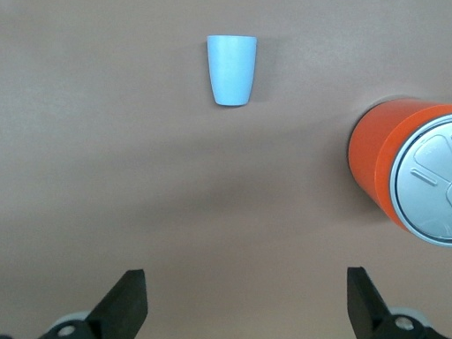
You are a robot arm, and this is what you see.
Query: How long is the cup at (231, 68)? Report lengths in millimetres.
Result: 110 millimetres
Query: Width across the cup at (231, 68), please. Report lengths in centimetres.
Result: 7.3 centimetres
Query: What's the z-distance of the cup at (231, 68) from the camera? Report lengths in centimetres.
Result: 52.4 centimetres
